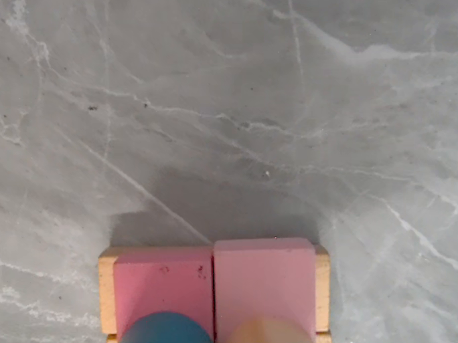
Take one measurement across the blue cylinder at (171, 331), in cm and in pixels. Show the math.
Real size ≈ 2.2 cm
Edge pixels: (126, 331), (206, 331)
Size in pixels = 206 - 126 = 80 px
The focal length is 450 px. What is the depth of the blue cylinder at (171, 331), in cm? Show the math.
Distance = focal length × real size / size in pixels = 450 × 2.2 / 80 = 12.4 cm
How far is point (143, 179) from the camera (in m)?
0.16
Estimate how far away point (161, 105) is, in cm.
15.4
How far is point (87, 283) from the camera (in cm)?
16.1
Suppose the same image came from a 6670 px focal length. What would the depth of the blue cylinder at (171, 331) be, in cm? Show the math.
Distance = focal length × real size / size in pixels = 6670 × 2.2 / 80 = 183.4 cm
